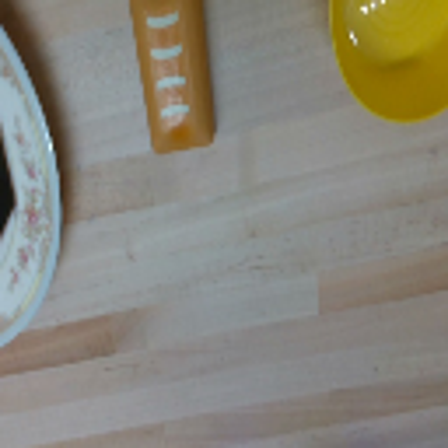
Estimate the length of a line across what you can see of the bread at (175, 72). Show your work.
True size ≈ 4.7 cm
Endpoints: (141, 78), (207, 68)
Size in the image = sqrt((207 - 141)^2 + (78 - 68)^2) = 67 px
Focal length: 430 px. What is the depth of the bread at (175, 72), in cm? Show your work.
Distance from the camera = focal length * true size / size in the image = 430 * 4.7 / 67 = 30.2 cm
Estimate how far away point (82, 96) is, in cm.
33.9
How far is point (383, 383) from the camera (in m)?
0.44
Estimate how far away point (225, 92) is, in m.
0.34
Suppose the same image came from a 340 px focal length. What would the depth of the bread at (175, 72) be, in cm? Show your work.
Distance from the camera = focal length * true size / size in the image = 340 * 4.7 / 67 = 23.9 cm
